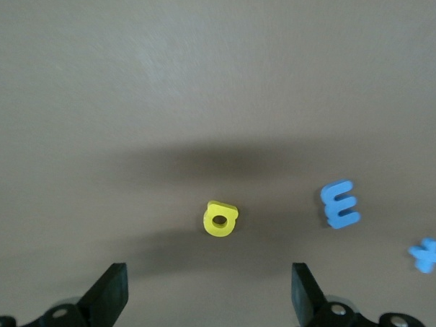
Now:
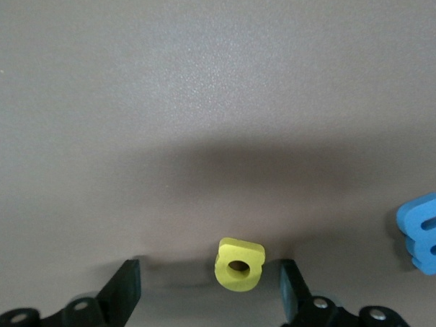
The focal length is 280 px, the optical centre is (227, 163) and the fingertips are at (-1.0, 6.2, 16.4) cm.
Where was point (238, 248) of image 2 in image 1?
[221, 207]
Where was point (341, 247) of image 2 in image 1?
[285, 211]
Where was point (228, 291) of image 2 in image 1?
[211, 236]
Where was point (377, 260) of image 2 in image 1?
[307, 220]
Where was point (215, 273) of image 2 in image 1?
[204, 223]
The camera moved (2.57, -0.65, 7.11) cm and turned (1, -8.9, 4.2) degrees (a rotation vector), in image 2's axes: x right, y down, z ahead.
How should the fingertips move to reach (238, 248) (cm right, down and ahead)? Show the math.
Match in image 1: (221, 207)
Lens distortion: small
With the camera's turn undone = (221, 207) rotated by (-1, 8.9, -4.2) degrees = (268, 211)
Shift in y = 211 - 248 = -37 px
Pixels from centre = 211 - 163 = 48 px
Depth = (focal length * move down - pixels from centre * move ahead) / shift = (280 * (-0.65) - 48 * 7.11) / (-37) = (-182 - 341.28) / (-37) = -523.28 / (-37) = 14.1 cm
Right of the camera = (x - centre x) * depth / focal length = (238 - 227) * 14.1 / 280 = 0.6 cm
Down from the camera = (y - centre y) * depth / focal length = (248 - 163) * 14.1 / 280 = 4.3 cm
Offset = (right, down, depth) - fingertips = (0.6, 4.3, 14.1) - (-1.0, 6.2, 16.4) = (1.6, -1.9, -2.3) cm
Would the fingertips close on that exact spot? no
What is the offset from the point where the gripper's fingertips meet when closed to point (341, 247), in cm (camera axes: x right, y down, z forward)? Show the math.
Match in image 1: (285, 211)
Lens distortion: small
With the camera's turn undone = (285, 211) rotated by (-1, 8.9, -4.2) degrees = (336, 212)
Shift in y = 212 - 247 = -35 px
Pixels from centre = 212 - 163 = 49 px
Depth = (focal length * move down - pixels from centre * move ahead) / shift = (280 * (-0.65) - 49 * 7.11) / (-35) = (-182 - 348.39) / (-35) = -530.39 / (-35) = 15.2 cm
Right of the camera = (x - centre x) * depth / focal length = (341 - 227) * 15.2 / 280 = 6.2 cm
Down from the camera = (y - centre y) * depth / focal length = (247 - 163) * 15.2 / 280 = 4.6 cm
Offset = (right, down, depth) - fingertips = (6.2, 4.6, 15.2) - (-1.0, 6.2, 16.4) = (7.2, -1.6, -1.2) cm
Would the fingertips close on that exact spot? no
